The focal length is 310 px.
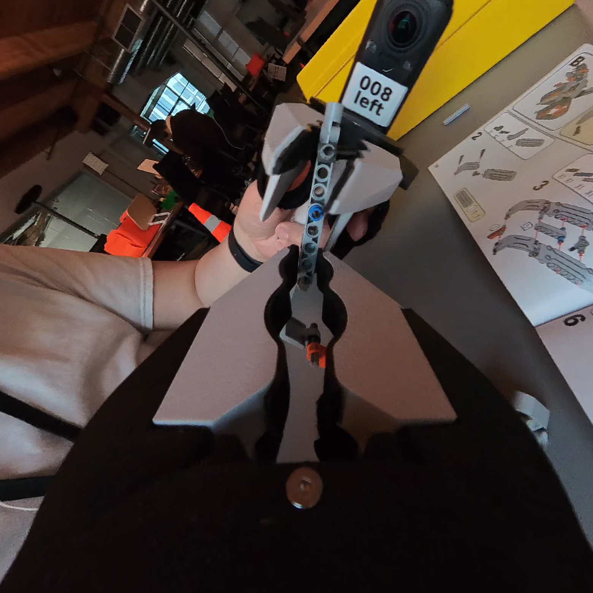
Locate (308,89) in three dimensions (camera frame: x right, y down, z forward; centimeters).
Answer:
(2.0, -33.5, 46.7)

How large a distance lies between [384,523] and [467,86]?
0.365 m

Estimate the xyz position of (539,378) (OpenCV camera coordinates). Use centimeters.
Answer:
(10.7, 3.5, 13.2)

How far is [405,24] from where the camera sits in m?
0.169

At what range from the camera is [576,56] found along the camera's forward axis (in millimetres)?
191

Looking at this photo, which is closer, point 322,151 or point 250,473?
point 250,473

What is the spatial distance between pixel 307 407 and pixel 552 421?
0.151 m

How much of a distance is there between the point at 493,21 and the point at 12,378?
0.525 meters

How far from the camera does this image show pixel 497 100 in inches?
9.27

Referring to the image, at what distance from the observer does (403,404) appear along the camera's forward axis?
0.068 metres

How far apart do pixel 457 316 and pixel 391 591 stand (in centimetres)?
15.8

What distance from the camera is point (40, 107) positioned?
4880 mm

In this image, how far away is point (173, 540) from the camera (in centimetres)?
4.8

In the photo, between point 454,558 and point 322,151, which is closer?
point 454,558

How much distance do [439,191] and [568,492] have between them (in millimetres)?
202

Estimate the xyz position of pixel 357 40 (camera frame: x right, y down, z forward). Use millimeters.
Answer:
(88, -365, 403)

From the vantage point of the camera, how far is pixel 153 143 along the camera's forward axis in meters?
3.520

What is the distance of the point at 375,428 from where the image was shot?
67 millimetres

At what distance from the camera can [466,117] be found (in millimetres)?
257

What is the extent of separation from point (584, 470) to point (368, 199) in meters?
0.126

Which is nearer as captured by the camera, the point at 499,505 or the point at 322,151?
the point at 499,505
